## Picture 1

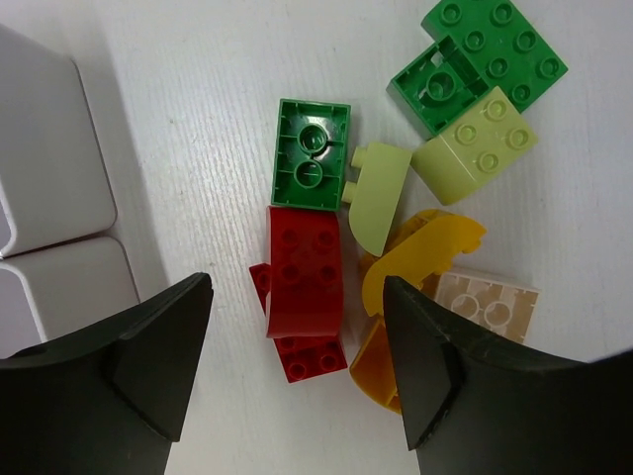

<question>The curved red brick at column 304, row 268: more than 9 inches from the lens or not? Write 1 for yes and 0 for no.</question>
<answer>0</answer>
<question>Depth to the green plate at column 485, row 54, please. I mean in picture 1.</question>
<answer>Around 6.9 inches.</answer>
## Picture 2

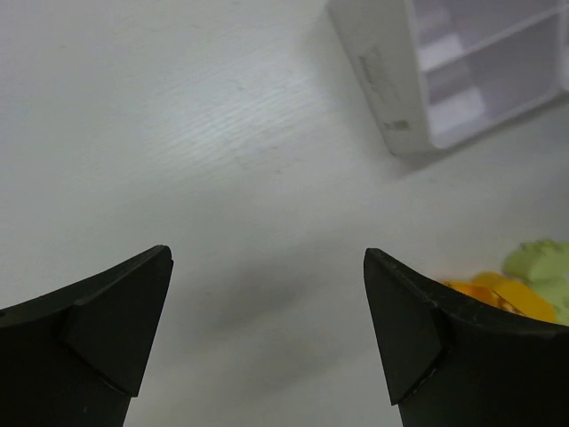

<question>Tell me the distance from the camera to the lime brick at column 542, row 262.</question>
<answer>Around 11.2 inches.</answer>
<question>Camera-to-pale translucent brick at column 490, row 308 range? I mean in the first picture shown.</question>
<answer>Around 7.2 inches.</answer>
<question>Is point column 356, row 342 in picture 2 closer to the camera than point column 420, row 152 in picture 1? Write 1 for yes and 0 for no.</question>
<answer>0</answer>
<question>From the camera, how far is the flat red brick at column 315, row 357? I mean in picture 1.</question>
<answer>Around 7.6 inches.</answer>
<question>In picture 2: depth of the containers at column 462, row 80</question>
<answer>Around 11.2 inches.</answer>
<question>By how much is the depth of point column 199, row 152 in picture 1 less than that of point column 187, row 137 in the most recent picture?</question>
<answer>3.2 inches.</answer>
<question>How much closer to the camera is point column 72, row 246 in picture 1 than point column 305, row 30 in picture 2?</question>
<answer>4.1 inches.</answer>
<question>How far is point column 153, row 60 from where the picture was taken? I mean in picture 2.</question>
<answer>Around 10.8 inches.</answer>
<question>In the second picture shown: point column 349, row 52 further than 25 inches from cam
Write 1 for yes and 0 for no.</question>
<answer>0</answer>
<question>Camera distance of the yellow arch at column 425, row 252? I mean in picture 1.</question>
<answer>Around 6.7 inches.</answer>
